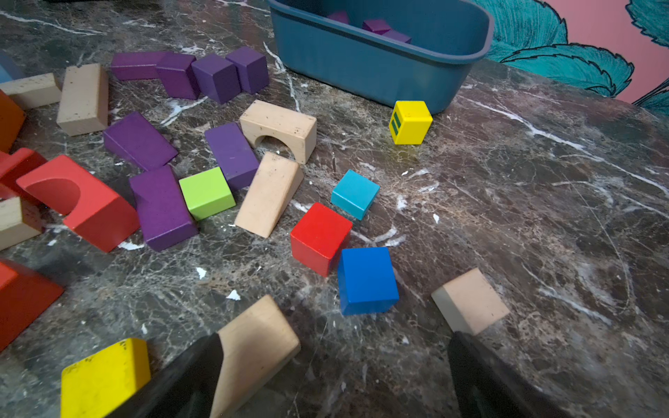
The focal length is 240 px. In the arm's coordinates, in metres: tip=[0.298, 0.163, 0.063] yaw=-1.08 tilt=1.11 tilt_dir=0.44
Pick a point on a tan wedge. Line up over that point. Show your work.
Tan wedge: at (252, 339)
Where the gripper would land: (323, 365)
Offset right in the image ≈ -0.037 m
Offset up in the image ≈ 0.006 m
Image right, in the arm's axes = (cos(yaw), sin(yaw)) = (cos(-1.08), sin(-1.08)) = (0.471, -0.882)
Image up, in the arm's axes = (-sin(yaw), cos(yaw)) = (0.882, 0.471)
Move = offset right × image right + offset up × image up = -0.037 × (0.471, -0.882) + 0.006 × (0.882, 0.471) = (-0.012, 0.035) m
New position = tip + move = (0.298, 0.163) + (-0.012, 0.035) = (0.286, 0.198) m
Length of the move = √((-0.012)² + 0.035²) = 0.037 m
Lined up already (within 0.02 m)? 0.037 ≥ 0.02, so no
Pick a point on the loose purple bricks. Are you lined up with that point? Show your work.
Loose purple bricks: at (160, 205)
Where the gripper would land: (323, 365)
Offset right in the image ≈ -0.118 m
Offset up in the image ≈ 0.086 m
Image right, in the arm's axes = (cos(yaw), sin(yaw)) = (cos(-1.08), sin(-1.08)) = (0.471, -0.882)
Image up, in the arm's axes = (-sin(yaw), cos(yaw)) = (0.882, 0.471)
Move = offset right × image right + offset up × image up = -0.118 × (0.471, -0.882) + 0.086 × (0.882, 0.471) = (0.020, 0.145) m
New position = tip + move = (0.298, 0.163) + (0.020, 0.145) = (0.318, 0.308) m
Length of the move = √(0.020² + 0.145²) = 0.146 m
Lined up (within 0.02 m)? 0.146 ≥ 0.02, so no
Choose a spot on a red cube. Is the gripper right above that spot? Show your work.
Red cube: at (318, 236)
Where the gripper would land: (323, 365)
Offset right in the image ≈ -0.008 m
Offset up in the image ≈ 0.060 m
Image right, in the arm's axes = (cos(yaw), sin(yaw)) = (cos(-1.08), sin(-1.08)) = (0.471, -0.882)
Image up, in the arm's axes = (-sin(yaw), cos(yaw)) = (0.882, 0.471)
Move = offset right × image right + offset up × image up = -0.008 × (0.471, -0.882) + 0.060 × (0.882, 0.471) = (0.049, 0.035) m
New position = tip + move = (0.298, 0.163) + (0.049, 0.035) = (0.347, 0.198) m
Length of the move = √(0.049² + 0.035²) = 0.060 m
Lined up (within 0.02 m)? 0.060 ≥ 0.02, so no
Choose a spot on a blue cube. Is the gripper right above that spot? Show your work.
Blue cube: at (367, 279)
Where the gripper would land: (323, 365)
Offset right in the image ≈ 0.022 m
Offset up in the image ≈ 0.036 m
Image right, in the arm's axes = (cos(yaw), sin(yaw)) = (cos(-1.08), sin(-1.08)) = (0.471, -0.882)
Image up, in the arm's axes = (-sin(yaw), cos(yaw)) = (0.882, 0.471)
Move = offset right × image right + offset up × image up = 0.022 × (0.471, -0.882) + 0.036 × (0.882, 0.471) = (0.042, -0.002) m
New position = tip + move = (0.298, 0.163) + (0.042, -0.002) = (0.340, 0.161) m
Length of the move = √(0.042² + (-0.002)²) = 0.042 m
Lined up (within 0.02 m)? 0.042 ≥ 0.02, so no
